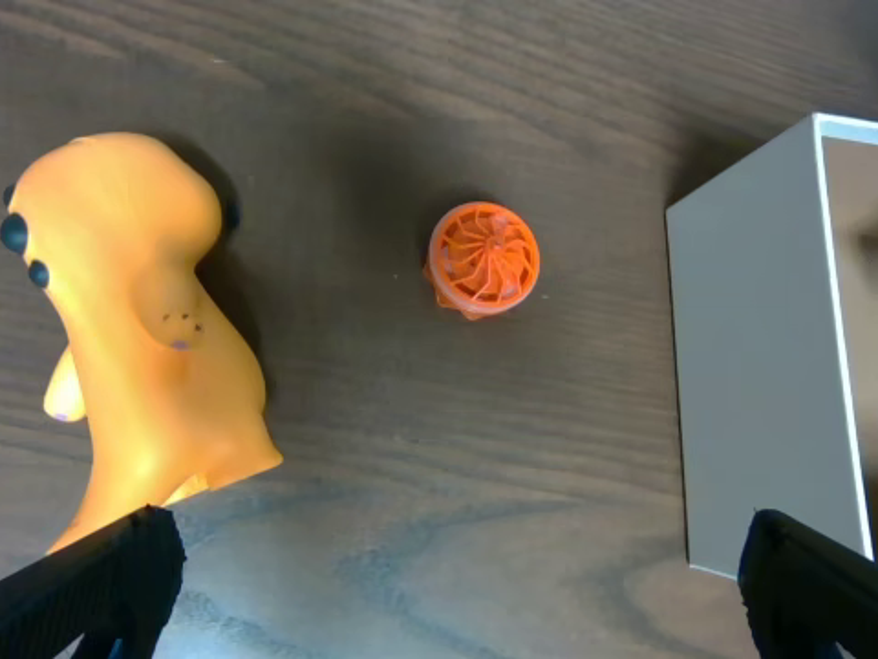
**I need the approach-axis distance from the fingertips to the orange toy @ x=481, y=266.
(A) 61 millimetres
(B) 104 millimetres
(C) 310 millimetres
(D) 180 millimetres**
(D) 180 millimetres

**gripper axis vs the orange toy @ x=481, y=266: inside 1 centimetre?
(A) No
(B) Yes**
(A) No

